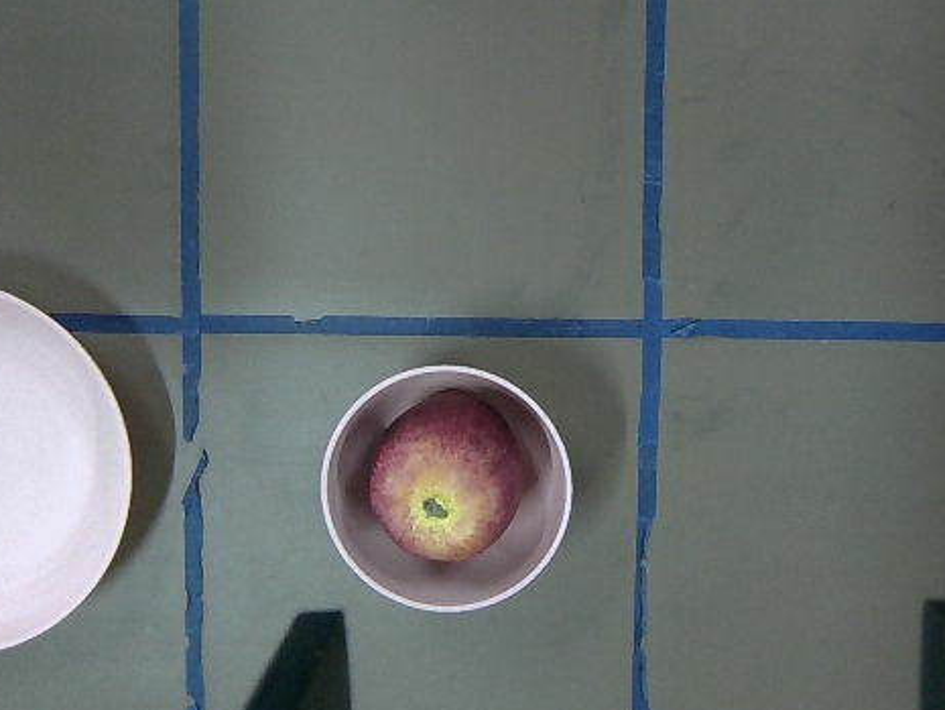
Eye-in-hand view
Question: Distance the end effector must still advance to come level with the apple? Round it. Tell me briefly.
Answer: The apple is 11 inches ahead.

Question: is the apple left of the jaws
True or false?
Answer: True

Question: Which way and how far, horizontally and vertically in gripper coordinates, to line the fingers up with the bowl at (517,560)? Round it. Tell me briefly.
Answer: Shift 1 inch to the left and 4 inches down.

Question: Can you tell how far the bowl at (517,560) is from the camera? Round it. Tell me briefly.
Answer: That's 19 inches.

